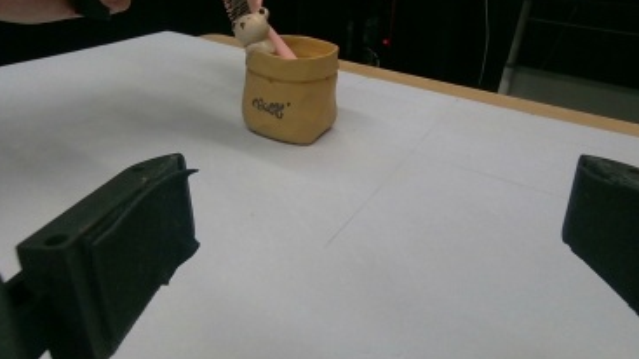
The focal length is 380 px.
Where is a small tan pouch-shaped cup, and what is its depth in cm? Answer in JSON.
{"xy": [288, 101], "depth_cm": 30.4}
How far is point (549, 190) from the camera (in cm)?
28.0
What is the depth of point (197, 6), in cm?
140.2
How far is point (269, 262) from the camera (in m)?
0.210
